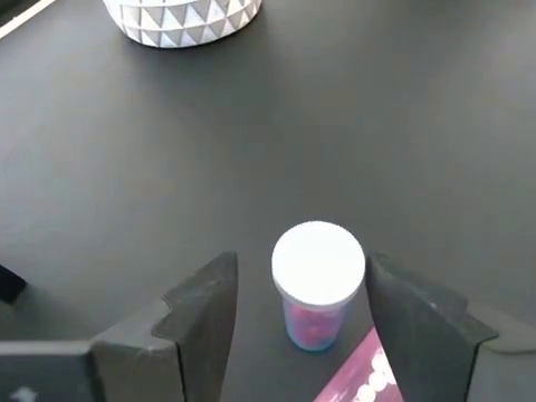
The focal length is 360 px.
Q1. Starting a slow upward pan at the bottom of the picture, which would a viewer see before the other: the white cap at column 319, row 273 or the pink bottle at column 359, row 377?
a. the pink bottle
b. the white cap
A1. a.

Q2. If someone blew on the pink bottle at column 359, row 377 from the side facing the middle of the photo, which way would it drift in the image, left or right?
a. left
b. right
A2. b.

